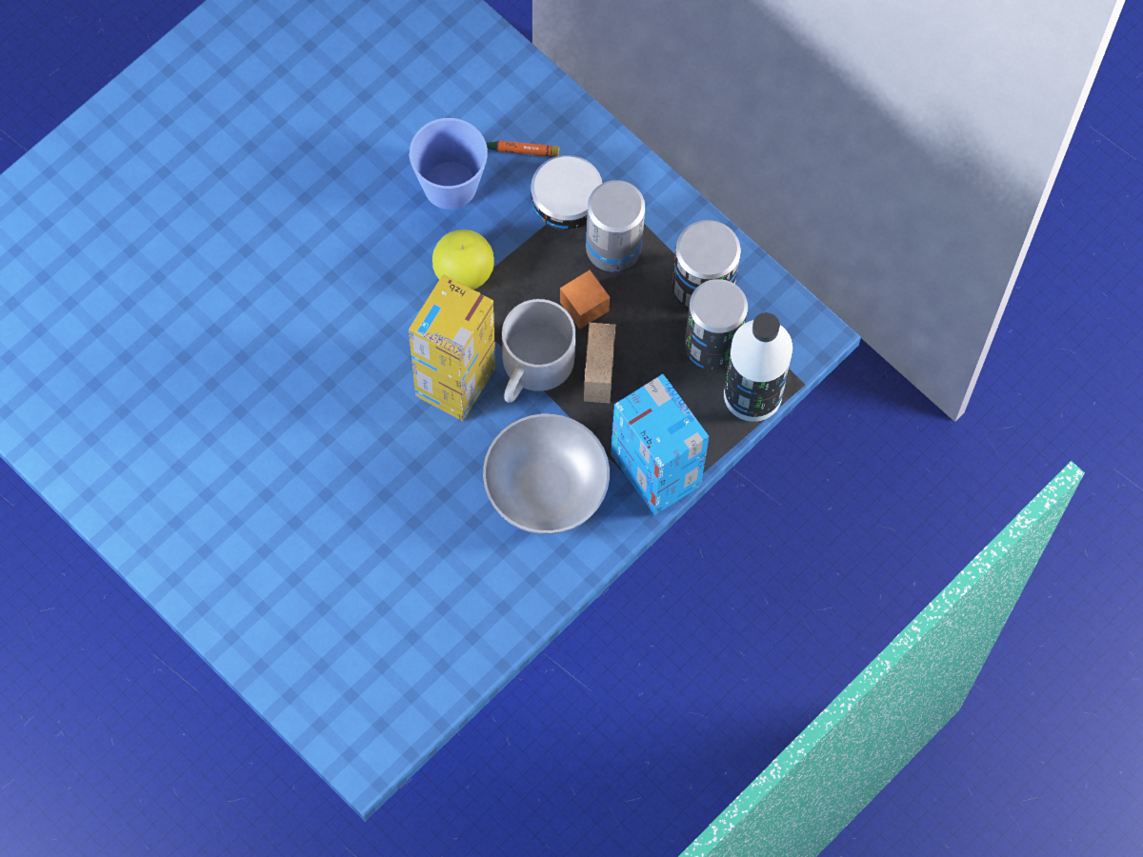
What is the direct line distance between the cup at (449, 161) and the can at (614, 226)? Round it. Around 27 centimeters
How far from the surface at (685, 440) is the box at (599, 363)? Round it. Around 19 centimeters
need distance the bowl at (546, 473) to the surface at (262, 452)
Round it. Around 33 centimeters
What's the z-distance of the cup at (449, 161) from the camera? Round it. Around 350 centimeters
